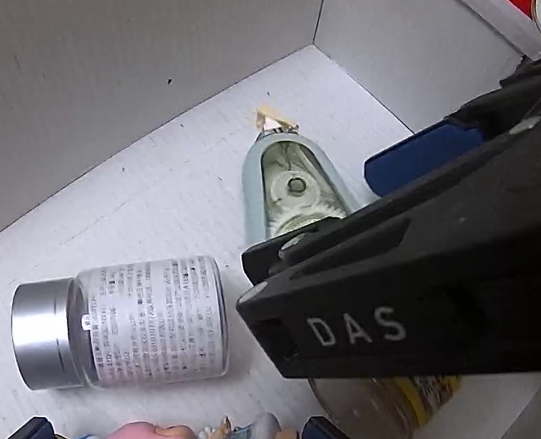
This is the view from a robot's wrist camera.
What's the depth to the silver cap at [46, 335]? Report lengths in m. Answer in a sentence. From where the picture was taken, the silver cap at [46, 335] is about 0.142 m away.
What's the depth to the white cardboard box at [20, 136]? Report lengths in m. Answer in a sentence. From where the picture was taken, the white cardboard box at [20, 136] is about 0.167 m away.
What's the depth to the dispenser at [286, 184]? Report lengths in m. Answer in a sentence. From where the picture was taken, the dispenser at [286, 184] is about 0.205 m away.
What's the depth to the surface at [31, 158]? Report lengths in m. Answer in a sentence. From where the picture was taken, the surface at [31, 158] is about 0.180 m away.
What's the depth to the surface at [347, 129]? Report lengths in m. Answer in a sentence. From where the picture was taken, the surface at [347, 129] is about 0.243 m away.
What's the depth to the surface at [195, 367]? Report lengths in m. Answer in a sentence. From where the picture was taken, the surface at [195, 367] is about 0.153 m away.
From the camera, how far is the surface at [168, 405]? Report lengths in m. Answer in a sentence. The surface at [168, 405] lies at roughly 0.172 m from the camera.
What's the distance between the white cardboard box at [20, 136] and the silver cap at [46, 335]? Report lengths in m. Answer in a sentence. The distance separating the white cardboard box at [20, 136] and the silver cap at [46, 335] is roughly 0.074 m.
